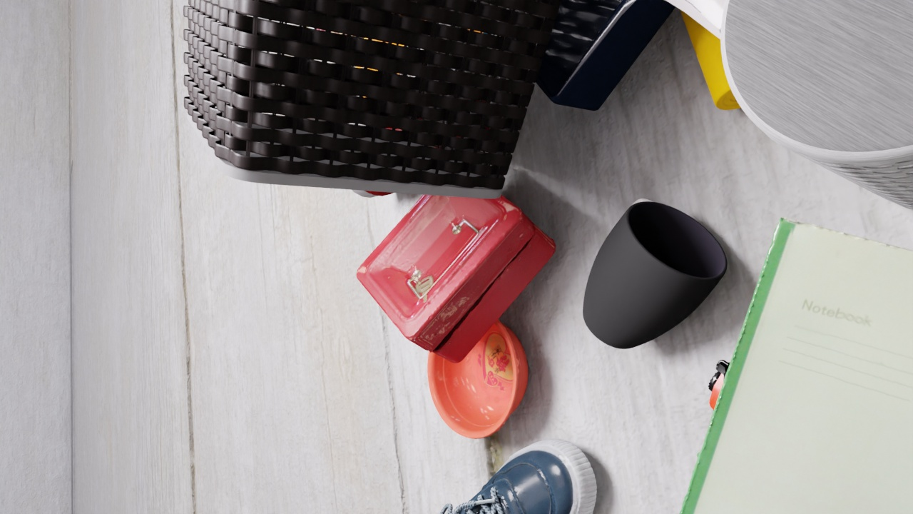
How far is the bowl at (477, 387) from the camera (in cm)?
65.9
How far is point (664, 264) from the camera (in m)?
0.478
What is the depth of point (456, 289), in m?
0.586
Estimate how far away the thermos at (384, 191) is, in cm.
73.3
